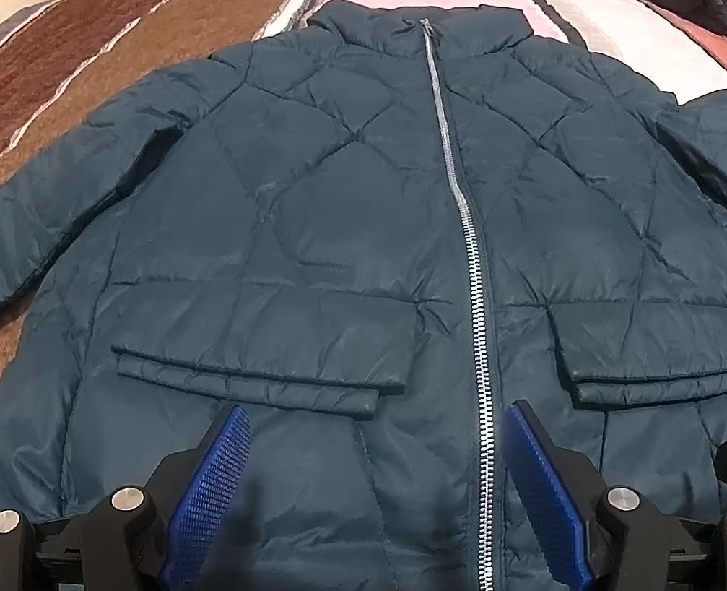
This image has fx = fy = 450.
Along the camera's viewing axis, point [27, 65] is 0.549m out.
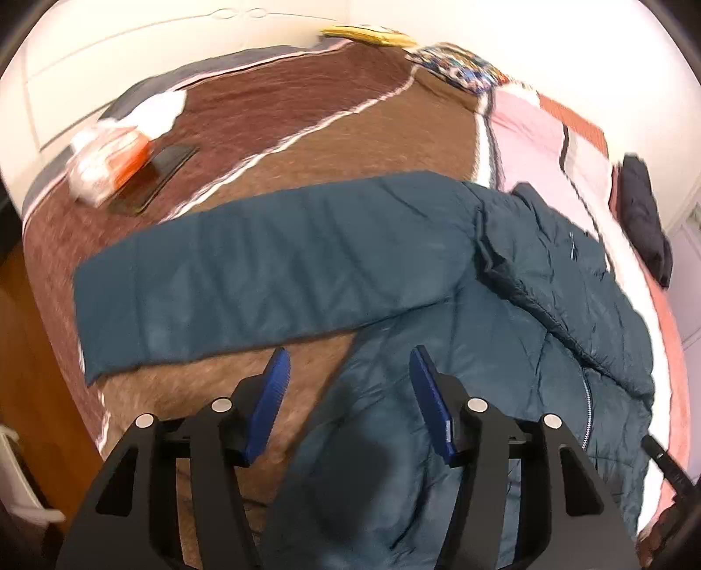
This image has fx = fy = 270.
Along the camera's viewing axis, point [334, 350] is 0.205m out.
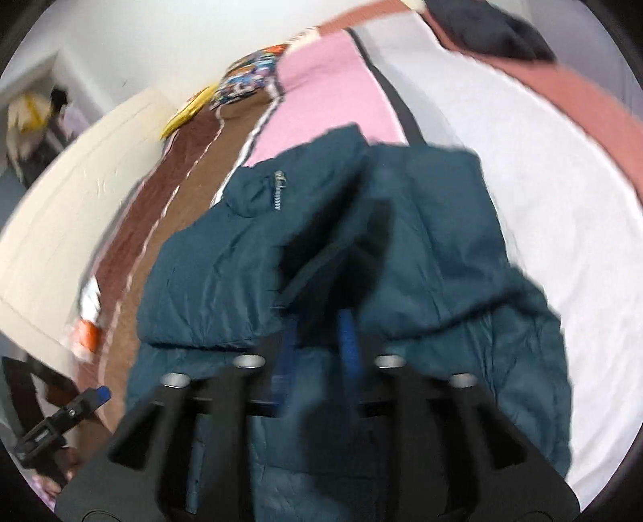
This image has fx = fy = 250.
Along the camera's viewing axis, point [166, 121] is 1.238m out.
